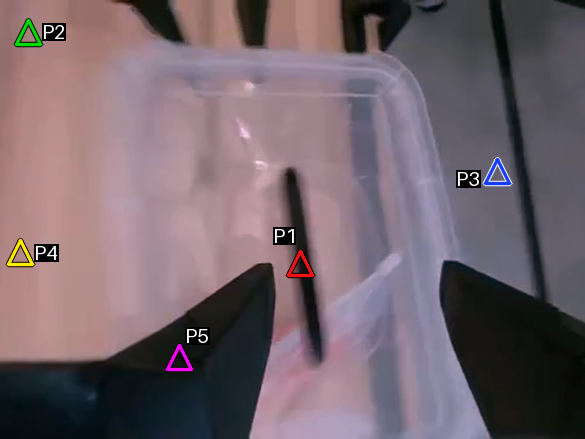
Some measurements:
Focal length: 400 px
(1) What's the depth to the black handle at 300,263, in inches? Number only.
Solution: 14.1
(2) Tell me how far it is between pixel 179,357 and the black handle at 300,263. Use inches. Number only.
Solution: 11.8
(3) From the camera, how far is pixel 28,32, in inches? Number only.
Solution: 13.2
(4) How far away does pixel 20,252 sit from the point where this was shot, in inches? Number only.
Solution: 11.7
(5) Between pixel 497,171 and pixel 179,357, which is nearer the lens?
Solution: pixel 179,357
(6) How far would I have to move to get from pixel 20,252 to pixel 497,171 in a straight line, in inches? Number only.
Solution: 57.9
